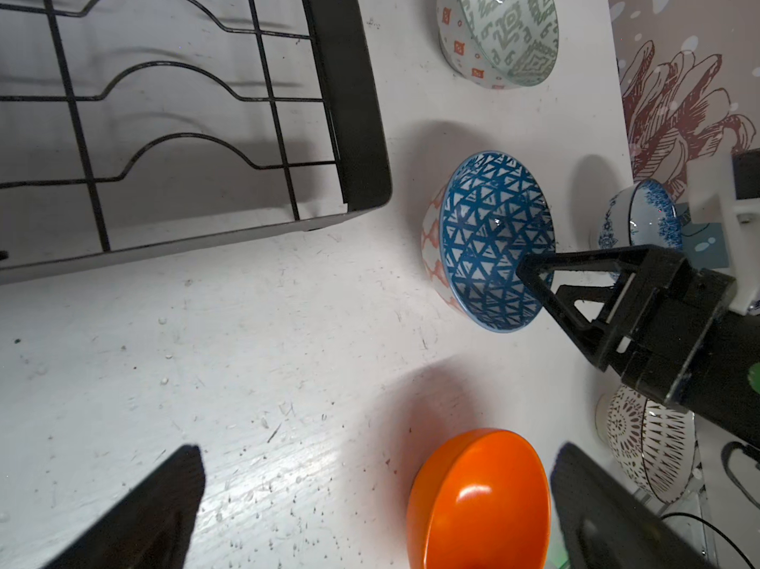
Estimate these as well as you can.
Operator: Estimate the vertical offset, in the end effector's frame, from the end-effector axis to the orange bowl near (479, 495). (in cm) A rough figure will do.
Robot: Down 18 centimetres
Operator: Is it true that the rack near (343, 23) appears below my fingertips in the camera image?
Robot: No
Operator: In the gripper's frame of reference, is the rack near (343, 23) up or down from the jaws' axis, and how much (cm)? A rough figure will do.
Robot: Up 10 centimetres
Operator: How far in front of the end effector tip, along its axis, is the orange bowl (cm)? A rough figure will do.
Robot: Around 10 centimetres
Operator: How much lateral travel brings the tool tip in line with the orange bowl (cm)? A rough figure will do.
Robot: Right 8 centimetres
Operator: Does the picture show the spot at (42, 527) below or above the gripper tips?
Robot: Below
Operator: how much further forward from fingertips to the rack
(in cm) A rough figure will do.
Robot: Around 16 centimetres
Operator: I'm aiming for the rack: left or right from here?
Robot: Left
